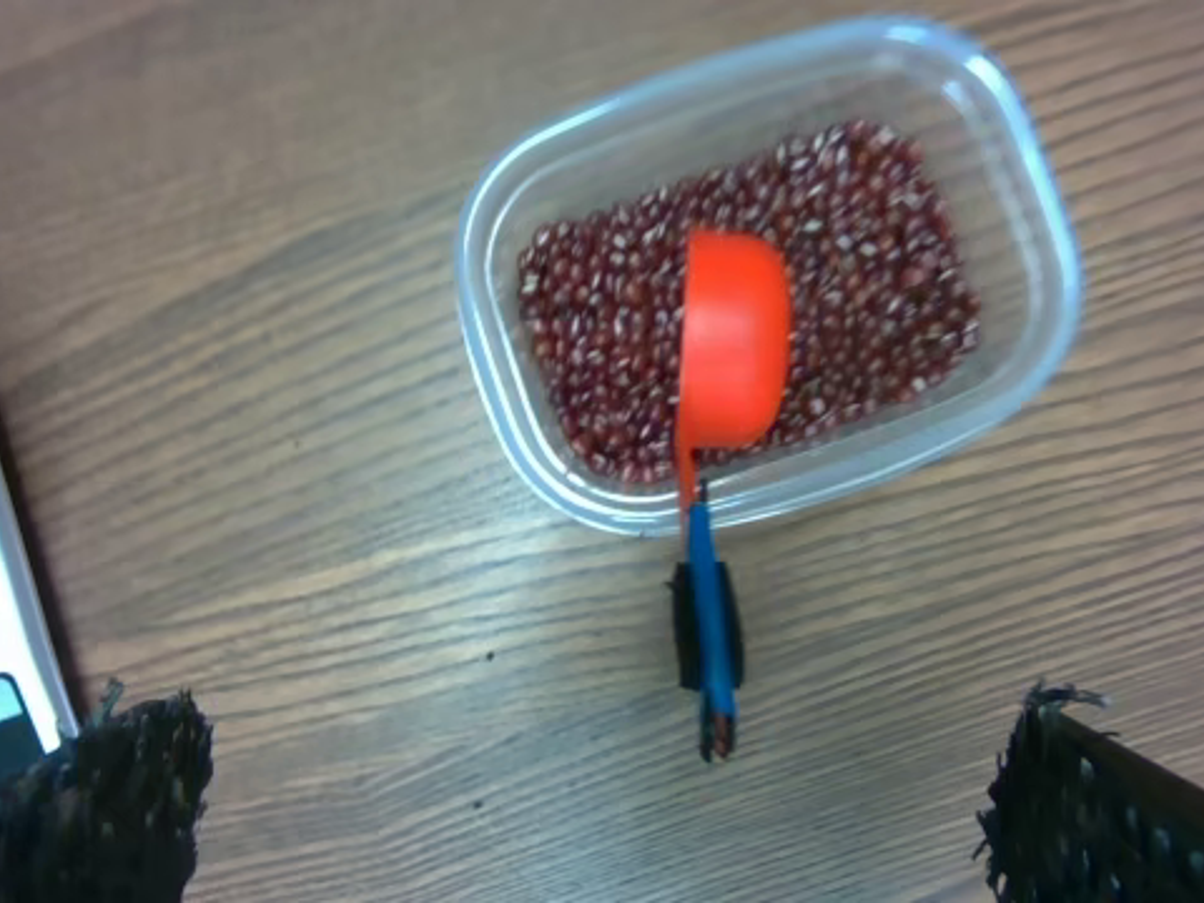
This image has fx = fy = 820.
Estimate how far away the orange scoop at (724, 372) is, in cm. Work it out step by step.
Actual size ≈ 2.8 cm
Endpoints: (682, 370), (784, 376)
Apparent size = √((784 - 682)² + (376 - 370)²) = 102 px
Depth = focal length × actual size / apparent size = 820 × 2.8 / 102 = 22.5 cm
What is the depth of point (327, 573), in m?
0.29
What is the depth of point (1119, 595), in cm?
27.7
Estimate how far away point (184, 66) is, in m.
0.30
